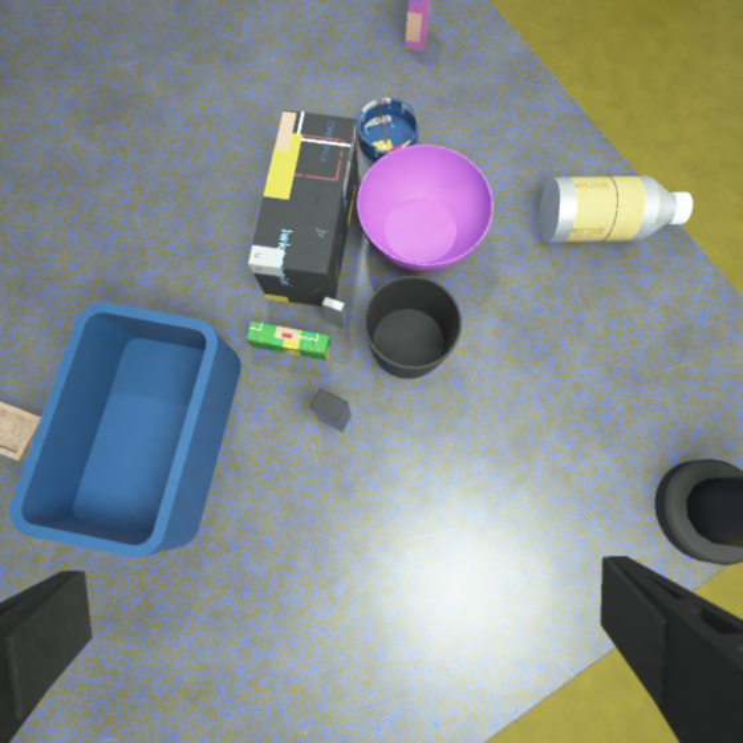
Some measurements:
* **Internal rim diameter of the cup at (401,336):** 3.2 in
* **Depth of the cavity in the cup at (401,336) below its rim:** 2.4 in
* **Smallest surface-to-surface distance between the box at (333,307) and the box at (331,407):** 3.0 in
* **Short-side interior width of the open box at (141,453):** 4.1 in
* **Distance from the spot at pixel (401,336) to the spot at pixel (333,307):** 3.2 in
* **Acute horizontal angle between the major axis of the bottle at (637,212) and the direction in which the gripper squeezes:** 1 deg
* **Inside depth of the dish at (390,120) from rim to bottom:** 0.9 in
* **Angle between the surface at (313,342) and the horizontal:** 0 deg
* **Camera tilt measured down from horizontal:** 76 deg
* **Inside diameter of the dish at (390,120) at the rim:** 2.4 in
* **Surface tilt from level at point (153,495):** 0 deg
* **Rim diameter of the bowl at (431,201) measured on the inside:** 4.9 in
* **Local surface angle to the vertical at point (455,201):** 44 deg
